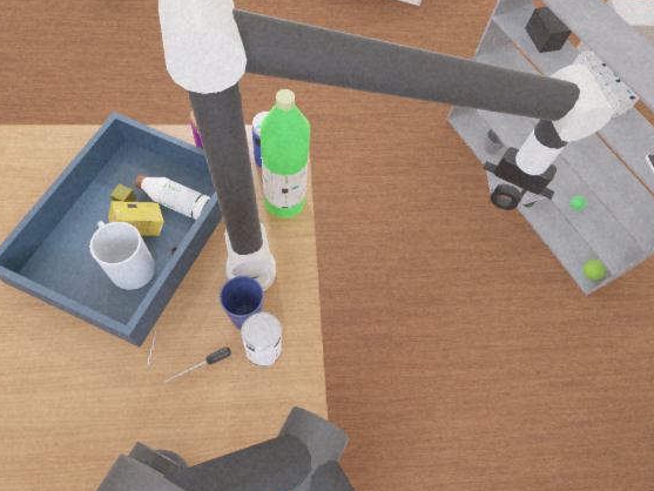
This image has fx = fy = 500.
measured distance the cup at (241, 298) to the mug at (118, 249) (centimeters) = 26.4
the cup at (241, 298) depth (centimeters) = 94.0
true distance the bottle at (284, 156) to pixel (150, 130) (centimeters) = 34.9
